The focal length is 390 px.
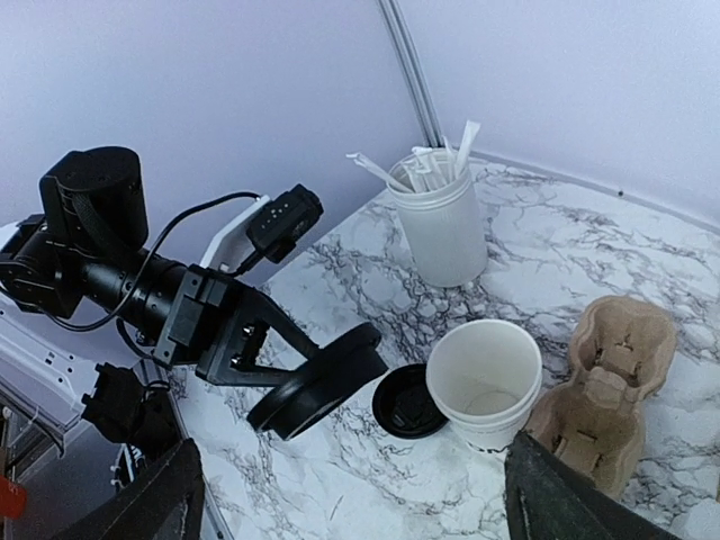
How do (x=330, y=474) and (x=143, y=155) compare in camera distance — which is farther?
(x=143, y=155)

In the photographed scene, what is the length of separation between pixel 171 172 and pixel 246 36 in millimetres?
262

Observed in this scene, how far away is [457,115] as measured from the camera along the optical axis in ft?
2.458

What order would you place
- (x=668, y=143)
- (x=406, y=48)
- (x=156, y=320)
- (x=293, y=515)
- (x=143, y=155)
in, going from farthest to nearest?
(x=406, y=48) > (x=143, y=155) > (x=668, y=143) > (x=293, y=515) > (x=156, y=320)

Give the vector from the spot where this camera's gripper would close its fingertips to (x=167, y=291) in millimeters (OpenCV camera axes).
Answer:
(-122, -35, 143)

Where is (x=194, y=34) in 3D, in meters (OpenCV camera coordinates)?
(-0.250, -0.370, 0.508)

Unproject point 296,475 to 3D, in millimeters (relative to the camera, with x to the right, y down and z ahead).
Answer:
(-61, 234, 390)

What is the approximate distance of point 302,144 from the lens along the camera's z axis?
69.0cm

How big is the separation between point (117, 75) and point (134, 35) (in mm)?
69

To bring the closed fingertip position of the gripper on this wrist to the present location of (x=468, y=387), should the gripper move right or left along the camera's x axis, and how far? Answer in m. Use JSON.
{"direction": "right", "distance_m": 0.094}

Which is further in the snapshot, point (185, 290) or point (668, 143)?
point (668, 143)

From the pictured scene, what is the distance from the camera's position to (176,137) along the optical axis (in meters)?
0.557

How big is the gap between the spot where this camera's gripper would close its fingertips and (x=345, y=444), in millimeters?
340

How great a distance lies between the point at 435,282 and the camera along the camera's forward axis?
51.9 cm

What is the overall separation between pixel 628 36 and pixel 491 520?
1.935 feet

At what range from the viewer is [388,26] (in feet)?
2.281

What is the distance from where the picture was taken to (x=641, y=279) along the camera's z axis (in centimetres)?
39.2

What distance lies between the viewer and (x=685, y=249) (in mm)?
387

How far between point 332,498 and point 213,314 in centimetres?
25.9

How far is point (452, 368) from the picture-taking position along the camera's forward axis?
0.971 feet

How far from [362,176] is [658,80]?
580mm

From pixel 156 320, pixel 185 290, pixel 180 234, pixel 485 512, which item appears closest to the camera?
pixel 185 290

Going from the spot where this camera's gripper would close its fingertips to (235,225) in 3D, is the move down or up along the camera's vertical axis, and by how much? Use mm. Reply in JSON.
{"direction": "up", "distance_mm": 79}

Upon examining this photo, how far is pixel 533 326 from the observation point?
41.8 cm

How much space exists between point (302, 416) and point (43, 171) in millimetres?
572

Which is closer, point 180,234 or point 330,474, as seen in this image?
point 330,474

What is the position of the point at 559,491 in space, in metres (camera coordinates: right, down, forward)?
(0.044, 0.047, 0.064)
